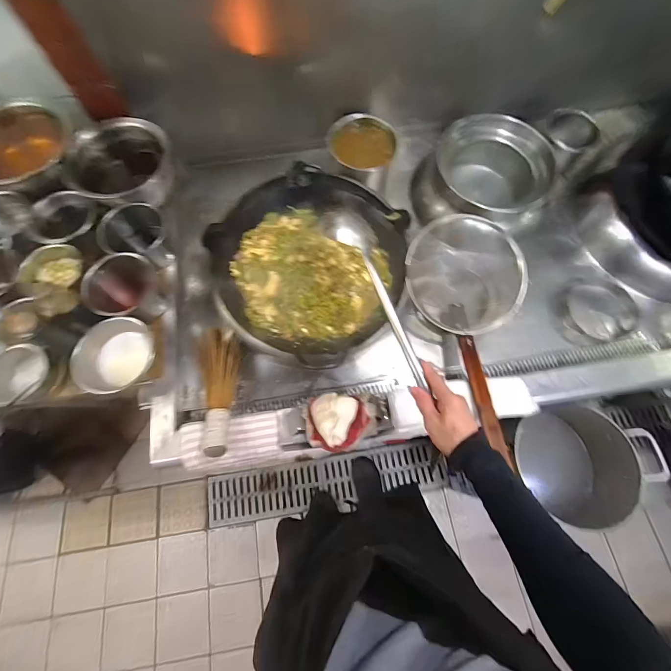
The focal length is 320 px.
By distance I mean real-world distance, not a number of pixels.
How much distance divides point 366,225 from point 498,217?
55.8cm

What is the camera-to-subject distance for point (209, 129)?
3.781 feet

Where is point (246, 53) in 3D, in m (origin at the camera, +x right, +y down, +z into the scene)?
(-0.314, -0.981, 1.079)

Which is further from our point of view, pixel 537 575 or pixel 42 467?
pixel 42 467

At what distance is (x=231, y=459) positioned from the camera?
27.86 inches

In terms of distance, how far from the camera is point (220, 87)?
3.638 feet

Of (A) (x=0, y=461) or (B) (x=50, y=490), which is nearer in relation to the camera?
(A) (x=0, y=461)

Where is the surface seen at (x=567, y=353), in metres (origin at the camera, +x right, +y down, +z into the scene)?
(0.610, 0.045, 0.884)

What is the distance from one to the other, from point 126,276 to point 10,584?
1510 mm

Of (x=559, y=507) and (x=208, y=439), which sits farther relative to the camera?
(x=559, y=507)

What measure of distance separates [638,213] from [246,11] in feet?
4.34

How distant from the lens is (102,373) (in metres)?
0.73

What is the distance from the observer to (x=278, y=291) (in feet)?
2.38

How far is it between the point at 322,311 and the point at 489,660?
0.58m

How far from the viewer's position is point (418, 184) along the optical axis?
0.97 meters

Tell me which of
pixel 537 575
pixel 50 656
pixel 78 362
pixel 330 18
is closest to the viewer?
pixel 537 575

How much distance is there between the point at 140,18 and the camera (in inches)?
34.96

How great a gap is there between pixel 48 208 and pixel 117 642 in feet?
5.05

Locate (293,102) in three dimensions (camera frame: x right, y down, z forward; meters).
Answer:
(-0.162, -0.887, 1.194)

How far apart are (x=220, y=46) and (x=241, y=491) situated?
1.67 metres

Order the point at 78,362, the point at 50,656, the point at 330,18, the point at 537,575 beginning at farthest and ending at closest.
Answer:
the point at 50,656, the point at 330,18, the point at 78,362, the point at 537,575

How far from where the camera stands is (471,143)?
3.019ft

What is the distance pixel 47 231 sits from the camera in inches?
30.16
